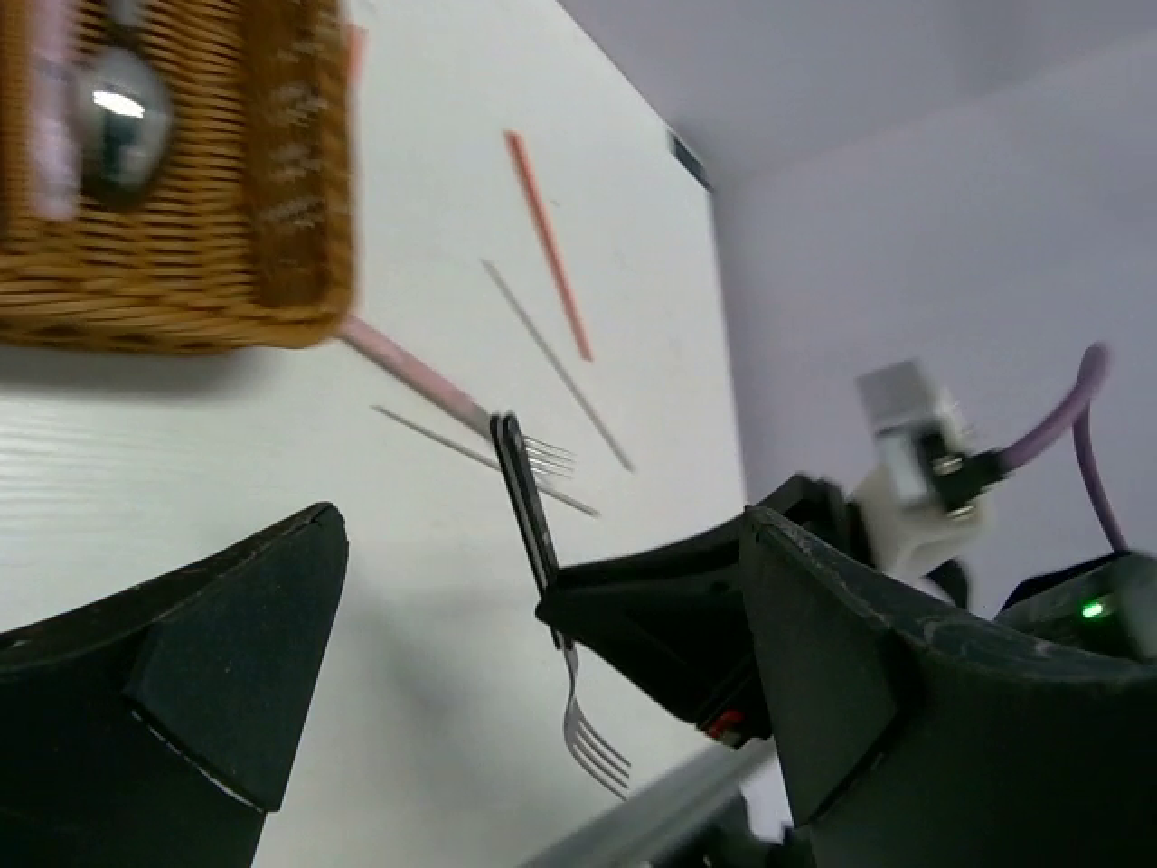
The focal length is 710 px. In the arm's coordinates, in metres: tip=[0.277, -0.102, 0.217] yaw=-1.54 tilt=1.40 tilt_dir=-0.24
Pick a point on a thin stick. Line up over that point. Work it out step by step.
Thin stick: pixel (492, 270)
Going straight down, the gripper lands at: (69, 595)
Gap right in the picture ≈ 0.212 m
Gap up in the picture ≈ 0.258 m
Picture right, in the arm's axes = (cos(yaw), sin(yaw)) = (cos(-1.54), sin(-1.54)) = (0.031, -1.000)
Picture up, in the arm's axes = (-sin(yaw), cos(yaw)) = (1.000, 0.031)
Move = gap right * picture right + gap up * picture up = 0.212 * (0.031, -1.000) + 0.258 * (1.000, 0.031) = (0.265, -0.204) m
New position = tip + move = (0.277, -0.102) + (0.265, -0.204) = (0.542, -0.306) m
Distance to move = sqrt(0.265^2 + (-0.204)^2) = 0.334 m
Lined up before moving (within 0.02 m)? 0.334 >= 0.02, so no
